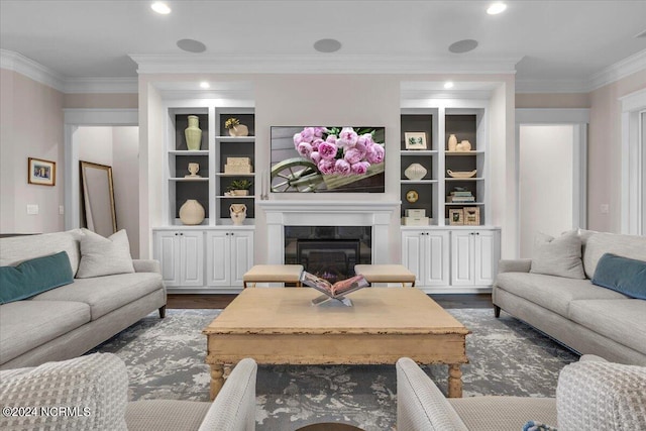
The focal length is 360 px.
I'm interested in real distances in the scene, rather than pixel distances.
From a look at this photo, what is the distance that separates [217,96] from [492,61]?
343 centimetres

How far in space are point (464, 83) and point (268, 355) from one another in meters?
4.00

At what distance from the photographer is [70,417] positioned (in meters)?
0.45

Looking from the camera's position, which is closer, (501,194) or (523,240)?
(501,194)

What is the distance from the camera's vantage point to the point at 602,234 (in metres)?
3.07

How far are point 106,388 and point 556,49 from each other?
500 centimetres

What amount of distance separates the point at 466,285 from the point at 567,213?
7.09ft

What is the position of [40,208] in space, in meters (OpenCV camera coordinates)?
(-3.60, -0.09, 4.58)

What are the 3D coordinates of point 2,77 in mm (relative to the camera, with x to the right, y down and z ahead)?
(-3700, -1596, 4141)

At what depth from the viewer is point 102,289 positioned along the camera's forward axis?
8.77ft

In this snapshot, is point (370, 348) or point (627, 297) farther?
point (627, 297)

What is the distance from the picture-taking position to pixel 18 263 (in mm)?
2559

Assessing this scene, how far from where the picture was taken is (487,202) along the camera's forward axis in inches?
186

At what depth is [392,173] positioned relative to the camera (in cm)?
438

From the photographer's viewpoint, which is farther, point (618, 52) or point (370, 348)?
point (618, 52)

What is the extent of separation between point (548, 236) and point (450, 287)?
1401 millimetres

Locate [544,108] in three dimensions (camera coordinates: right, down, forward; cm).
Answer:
(308, -149, 498)

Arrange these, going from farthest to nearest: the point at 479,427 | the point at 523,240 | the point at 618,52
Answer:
1. the point at 523,240
2. the point at 618,52
3. the point at 479,427

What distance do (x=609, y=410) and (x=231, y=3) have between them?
3.58 meters

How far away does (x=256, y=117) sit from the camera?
435cm

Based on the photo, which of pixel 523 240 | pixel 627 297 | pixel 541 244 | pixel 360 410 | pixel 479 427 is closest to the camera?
pixel 479 427

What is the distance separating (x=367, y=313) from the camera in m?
2.12

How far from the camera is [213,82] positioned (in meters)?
4.35
